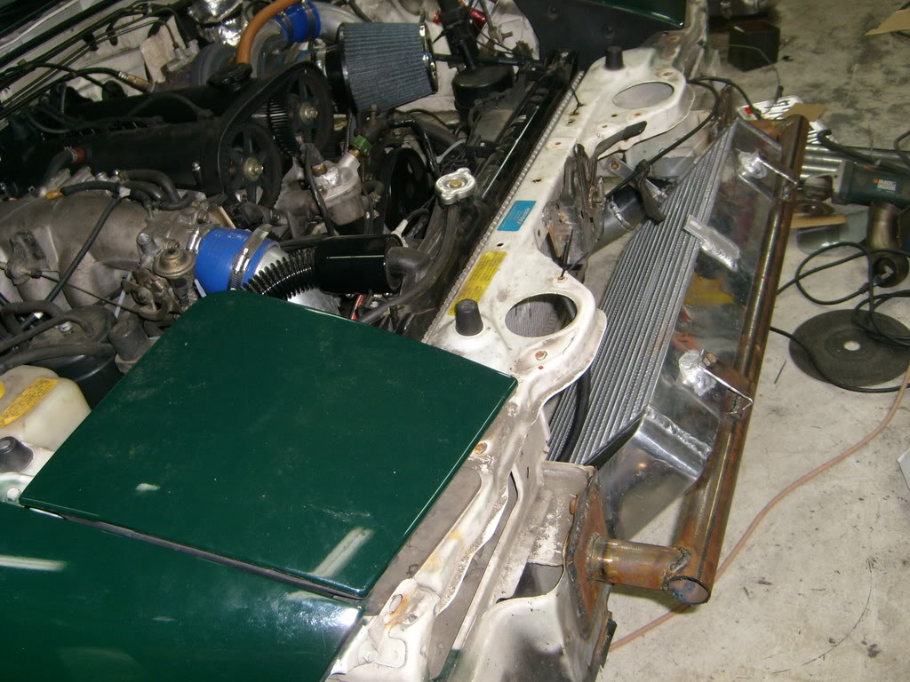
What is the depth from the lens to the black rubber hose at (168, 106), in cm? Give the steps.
Edge pixels: (124, 112), (213, 112)
True span across the line of sight ~ 12.7 cm
Span in the image = 213 - 124 = 89 px
Focal length ~ 920 px
Distance from the camera = focal length * true span / span in the image = 920 * 12.7 / 89 = 131.3 cm
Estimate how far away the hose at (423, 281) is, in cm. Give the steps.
Edge pixels: (457, 205), (365, 324)
True span across the line of sight ~ 18.6 cm
Span in the image = sqrt((457 - 365)**2 + (324 - 205)**2) = 150 px
Distance from the camera = focal length * true span / span in the image = 920 * 18.6 / 150 = 114.1 cm
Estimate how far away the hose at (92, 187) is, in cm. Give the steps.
Edge pixels: (60, 188), (118, 188)
True span across the line of sight ~ 7.6 cm
Span in the image = 118 - 60 = 58 px
Distance from the camera = focal length * true span / span in the image = 920 * 7.6 / 58 = 120.6 cm
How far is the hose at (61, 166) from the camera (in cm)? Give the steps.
Edge pixels: (39, 184), (79, 153)
True span across the line of sight ~ 7.0 cm
Span in the image = sqrt((79 - 39)**2 + (184 - 153)**2) = 51 px
Distance from the camera = focal length * true span / span in the image = 920 * 7.0 / 51 = 126.3 cm
